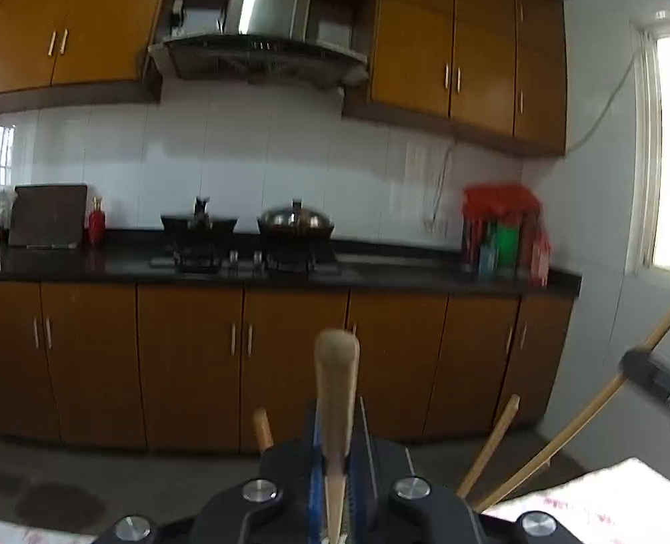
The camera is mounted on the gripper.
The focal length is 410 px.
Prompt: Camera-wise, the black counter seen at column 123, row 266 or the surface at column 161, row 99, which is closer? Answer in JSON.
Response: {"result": "black counter seen at column 123, row 266"}

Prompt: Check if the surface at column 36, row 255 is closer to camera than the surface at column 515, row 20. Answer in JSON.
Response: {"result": true}

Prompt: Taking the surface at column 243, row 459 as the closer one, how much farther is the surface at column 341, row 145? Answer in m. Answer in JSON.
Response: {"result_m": 0.45}

